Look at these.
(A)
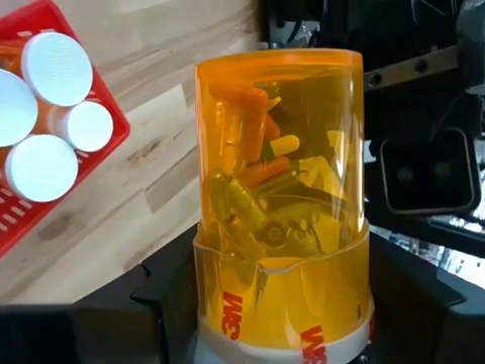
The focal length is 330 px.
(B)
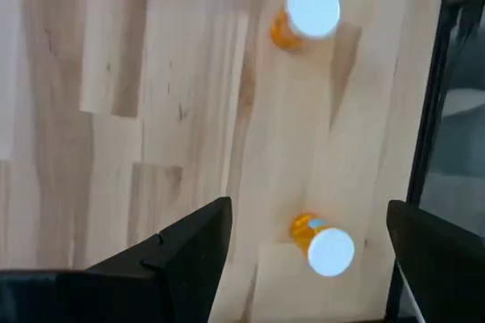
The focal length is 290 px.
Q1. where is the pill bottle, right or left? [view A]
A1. left

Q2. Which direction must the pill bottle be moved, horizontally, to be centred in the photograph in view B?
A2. left

